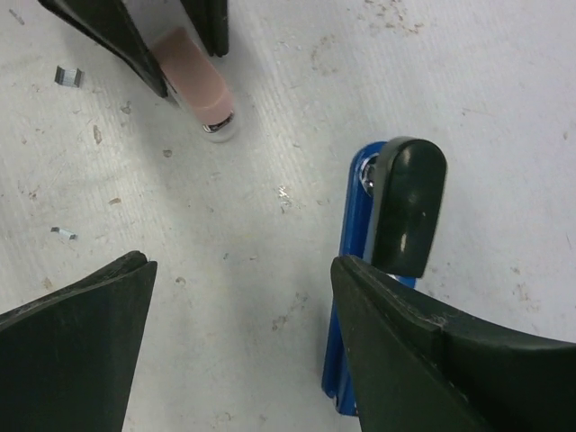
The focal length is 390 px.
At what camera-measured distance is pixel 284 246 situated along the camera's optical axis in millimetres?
236

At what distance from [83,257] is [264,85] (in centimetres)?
15.1

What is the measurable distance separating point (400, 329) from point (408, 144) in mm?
111

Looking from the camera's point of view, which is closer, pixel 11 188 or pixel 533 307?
pixel 11 188

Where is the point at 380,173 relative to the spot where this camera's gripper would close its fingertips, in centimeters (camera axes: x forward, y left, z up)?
(3.8, -6.0, 3.8)

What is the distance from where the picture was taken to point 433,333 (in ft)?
0.25

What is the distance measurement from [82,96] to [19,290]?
0.12m

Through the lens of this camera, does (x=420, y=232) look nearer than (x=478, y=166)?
Yes

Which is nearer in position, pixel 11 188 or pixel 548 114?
pixel 11 188

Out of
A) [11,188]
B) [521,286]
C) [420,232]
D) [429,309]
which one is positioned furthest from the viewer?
[521,286]

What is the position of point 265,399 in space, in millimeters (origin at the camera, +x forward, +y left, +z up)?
(234, 14, -110)

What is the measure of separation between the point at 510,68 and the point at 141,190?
9.26 inches

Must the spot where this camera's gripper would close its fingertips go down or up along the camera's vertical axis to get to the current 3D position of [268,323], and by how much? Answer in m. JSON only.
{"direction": "down", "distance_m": 0.047}

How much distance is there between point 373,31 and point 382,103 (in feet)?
0.14

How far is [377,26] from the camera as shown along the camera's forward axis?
242mm

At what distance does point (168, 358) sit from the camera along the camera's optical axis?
0.754 feet

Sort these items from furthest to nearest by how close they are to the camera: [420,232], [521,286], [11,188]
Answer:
[521,286], [11,188], [420,232]

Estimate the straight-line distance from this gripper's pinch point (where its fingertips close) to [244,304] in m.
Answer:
0.09

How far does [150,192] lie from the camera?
230 mm

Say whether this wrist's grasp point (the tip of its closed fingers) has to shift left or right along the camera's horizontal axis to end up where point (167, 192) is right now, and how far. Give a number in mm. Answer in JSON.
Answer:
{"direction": "left", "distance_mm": 55}

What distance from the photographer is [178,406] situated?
230 millimetres

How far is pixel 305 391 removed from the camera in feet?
0.78

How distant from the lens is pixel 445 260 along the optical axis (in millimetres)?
244

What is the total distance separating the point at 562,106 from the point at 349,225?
5.87 inches

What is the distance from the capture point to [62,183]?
0.23 m

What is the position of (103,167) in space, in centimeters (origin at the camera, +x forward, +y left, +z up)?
(22.7, 11.2, 2.9)

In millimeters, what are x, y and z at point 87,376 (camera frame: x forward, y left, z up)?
(86, 47, -38)
